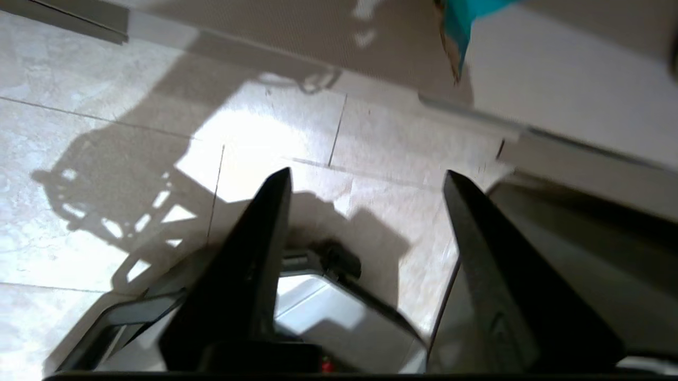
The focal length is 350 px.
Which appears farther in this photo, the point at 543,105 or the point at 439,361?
the point at 439,361

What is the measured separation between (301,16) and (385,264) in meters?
0.663

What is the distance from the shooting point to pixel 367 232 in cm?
75.8

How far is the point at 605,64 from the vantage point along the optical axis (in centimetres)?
25.3

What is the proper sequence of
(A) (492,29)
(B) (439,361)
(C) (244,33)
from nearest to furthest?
(C) (244,33) < (A) (492,29) < (B) (439,361)

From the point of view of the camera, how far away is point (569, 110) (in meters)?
0.262

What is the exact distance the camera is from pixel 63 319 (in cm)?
69.7

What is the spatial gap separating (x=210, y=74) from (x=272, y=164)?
0.631 ft

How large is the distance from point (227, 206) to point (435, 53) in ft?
1.814

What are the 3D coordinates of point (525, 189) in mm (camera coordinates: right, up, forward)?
(384, 11, 706)

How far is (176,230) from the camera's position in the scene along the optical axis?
681 mm

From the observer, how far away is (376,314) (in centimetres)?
50.7

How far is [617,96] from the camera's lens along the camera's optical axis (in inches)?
10.43

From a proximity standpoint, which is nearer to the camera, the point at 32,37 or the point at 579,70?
the point at 579,70

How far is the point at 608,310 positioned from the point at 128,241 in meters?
0.817

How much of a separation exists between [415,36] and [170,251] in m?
0.651

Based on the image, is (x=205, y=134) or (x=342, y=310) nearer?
(x=342, y=310)

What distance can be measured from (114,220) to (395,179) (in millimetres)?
562

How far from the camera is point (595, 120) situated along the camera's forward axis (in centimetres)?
27.0

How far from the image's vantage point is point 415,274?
0.820m

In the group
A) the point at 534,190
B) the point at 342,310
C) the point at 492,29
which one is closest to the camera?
the point at 492,29

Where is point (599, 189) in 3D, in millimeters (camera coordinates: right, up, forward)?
(402, 8, 527)

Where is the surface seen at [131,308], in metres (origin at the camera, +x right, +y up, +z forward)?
(-0.288, -0.157, 0.468)
